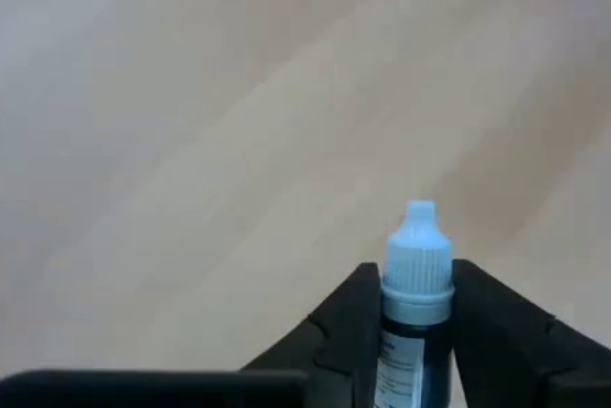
- the white cap at column 417, row 278 end-to-end length: 3 centimeters
- estimated depth of the vial at column 412, row 396: 9 centimeters
